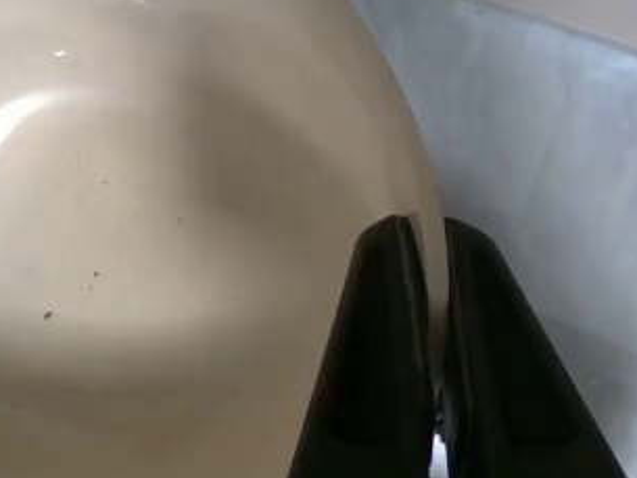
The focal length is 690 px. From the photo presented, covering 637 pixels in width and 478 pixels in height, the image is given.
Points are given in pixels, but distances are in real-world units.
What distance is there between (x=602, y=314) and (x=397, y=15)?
0.361 metres

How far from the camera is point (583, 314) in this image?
659mm

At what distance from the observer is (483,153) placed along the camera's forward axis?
0.675 meters

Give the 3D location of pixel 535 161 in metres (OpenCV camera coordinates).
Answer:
(0.216, -0.076, 0.665)

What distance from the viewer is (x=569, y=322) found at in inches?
26.06

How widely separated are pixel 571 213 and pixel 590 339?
12.6cm

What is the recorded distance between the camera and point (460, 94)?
67.7 centimetres

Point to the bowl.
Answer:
[24, 241]

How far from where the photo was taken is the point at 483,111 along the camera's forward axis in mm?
674

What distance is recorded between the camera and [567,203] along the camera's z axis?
2.164ft

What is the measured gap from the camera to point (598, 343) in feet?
2.153

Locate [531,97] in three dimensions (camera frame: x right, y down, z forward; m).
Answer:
(0.211, -0.140, 0.664)

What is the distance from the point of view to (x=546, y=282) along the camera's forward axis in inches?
26.22

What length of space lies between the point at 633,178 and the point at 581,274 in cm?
10.6

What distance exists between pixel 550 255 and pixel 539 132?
0.402ft
